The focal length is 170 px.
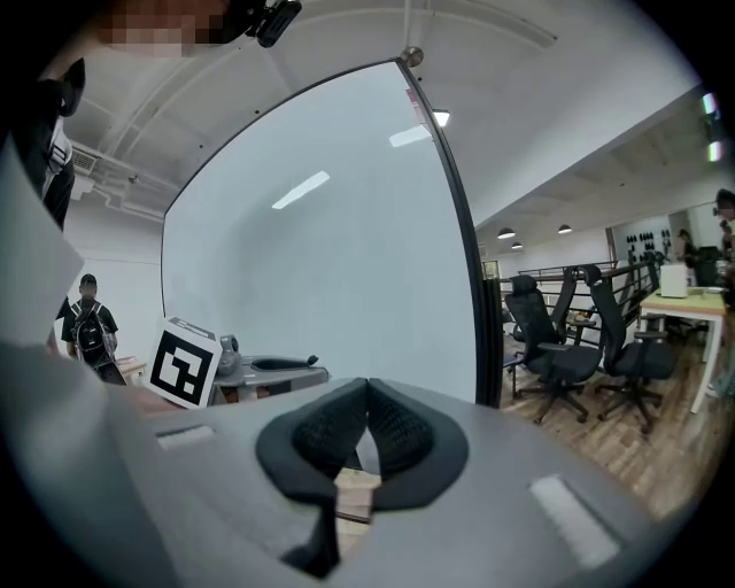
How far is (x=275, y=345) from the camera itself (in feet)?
1.076

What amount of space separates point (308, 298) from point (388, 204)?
0.680 feet

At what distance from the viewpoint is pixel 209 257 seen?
0.379m

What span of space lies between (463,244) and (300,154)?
35.7 centimetres

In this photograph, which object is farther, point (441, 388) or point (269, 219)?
point (269, 219)

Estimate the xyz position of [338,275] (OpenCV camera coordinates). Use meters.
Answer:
(-0.050, -0.030, 0.281)

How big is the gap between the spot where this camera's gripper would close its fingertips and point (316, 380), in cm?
11.6

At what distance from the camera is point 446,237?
23.4 centimetres

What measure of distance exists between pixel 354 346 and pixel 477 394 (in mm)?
222

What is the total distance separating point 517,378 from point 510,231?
3.485 metres

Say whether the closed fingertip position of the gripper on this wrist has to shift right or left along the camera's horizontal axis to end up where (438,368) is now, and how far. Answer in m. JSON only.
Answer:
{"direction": "right", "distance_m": 0.116}

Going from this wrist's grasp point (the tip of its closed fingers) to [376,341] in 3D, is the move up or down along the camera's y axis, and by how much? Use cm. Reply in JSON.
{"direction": "down", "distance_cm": 2.5}

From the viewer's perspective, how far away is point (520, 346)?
1894 mm

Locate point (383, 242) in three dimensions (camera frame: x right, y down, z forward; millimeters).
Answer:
(22, -77, 259)

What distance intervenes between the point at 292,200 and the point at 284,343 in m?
0.285

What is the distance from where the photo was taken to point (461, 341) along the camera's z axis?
23.8 cm

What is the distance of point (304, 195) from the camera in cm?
28.8

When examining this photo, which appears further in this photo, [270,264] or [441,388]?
[270,264]

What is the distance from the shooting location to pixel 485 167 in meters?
1.991

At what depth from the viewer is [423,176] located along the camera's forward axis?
235 mm

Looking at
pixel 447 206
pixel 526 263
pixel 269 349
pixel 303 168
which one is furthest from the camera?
pixel 526 263

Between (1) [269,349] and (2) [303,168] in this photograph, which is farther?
(1) [269,349]

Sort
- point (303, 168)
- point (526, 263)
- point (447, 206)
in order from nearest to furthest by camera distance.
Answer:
point (447, 206) < point (303, 168) < point (526, 263)

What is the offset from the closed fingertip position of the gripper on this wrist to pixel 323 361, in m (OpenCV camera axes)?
(-0.076, 0.073, 0.194)

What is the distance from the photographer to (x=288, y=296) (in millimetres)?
310

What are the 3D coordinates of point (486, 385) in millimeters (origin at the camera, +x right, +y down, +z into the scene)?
(187, 147, 224)

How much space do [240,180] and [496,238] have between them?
16.108ft
